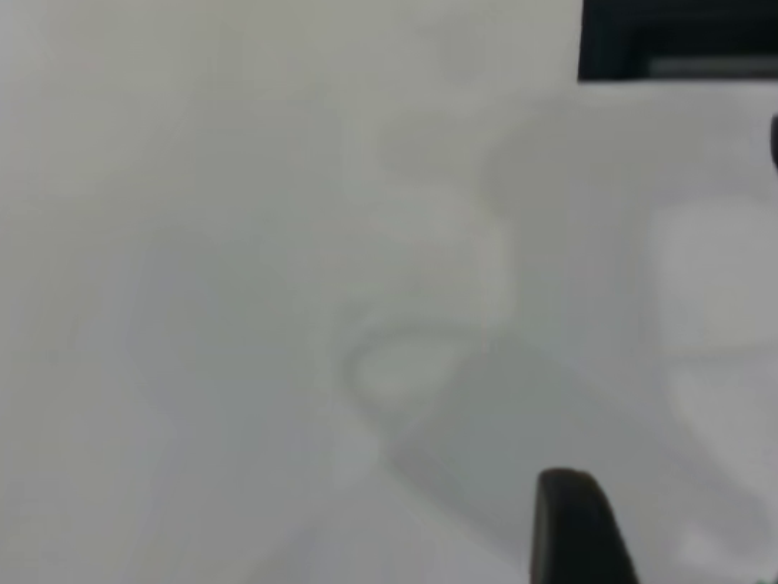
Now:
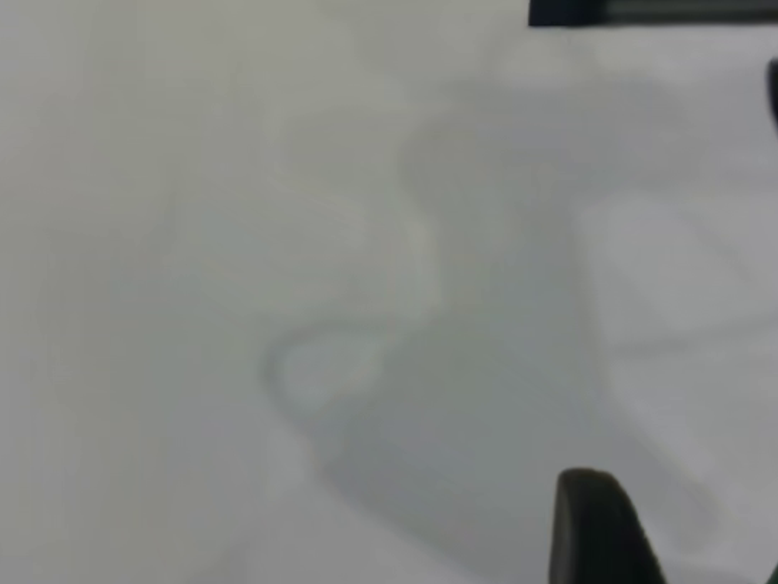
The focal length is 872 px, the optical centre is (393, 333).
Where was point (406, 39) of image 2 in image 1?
[489, 52]
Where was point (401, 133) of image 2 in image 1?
[483, 141]
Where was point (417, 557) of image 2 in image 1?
[491, 537]
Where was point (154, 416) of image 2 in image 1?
[255, 401]
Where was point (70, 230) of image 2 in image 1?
[182, 233]
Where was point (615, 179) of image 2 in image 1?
[691, 183]
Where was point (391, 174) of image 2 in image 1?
[473, 181]
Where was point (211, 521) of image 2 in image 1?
[304, 497]
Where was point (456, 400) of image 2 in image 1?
[529, 393]
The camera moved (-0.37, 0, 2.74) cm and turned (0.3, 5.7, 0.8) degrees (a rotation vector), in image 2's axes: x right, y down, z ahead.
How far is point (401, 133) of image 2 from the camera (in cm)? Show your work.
In image 1: (483, 141)
Lens distortion: small
Corrected for the turn = (483, 141) rotated by (-0.3, -5.7, -0.8) degrees = (393, 146)
Shift in y = 146 - 133 = 13 px
Pixels from centre = 146 - 333 = -187 px
Depth = (focal length * move down - pixels from centre * move ahead) / shift = (872 * 0 - (-187) * 2.74) / 13 = (0 - (-512.38)) / 13 = 512.38 / 13 = 39.4 cm
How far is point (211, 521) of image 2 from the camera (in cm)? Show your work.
In image 1: (304, 497)
Lens distortion: small
Corrected for the turn = (304, 497) rotated by (-0.3, -5.7, -0.8) degrees = (217, 506)
Shift in y = 506 - 521 = -15 px
Pixels from centre = 506 - 333 = 173 px
Depth = (focal length * move down - pixels from centre * move ahead) / shift = (872 * 0 - 173 * 2.74) / (-15) = (0 - 474.02) / (-15) = -474.02 / (-15) = 31.6 cm
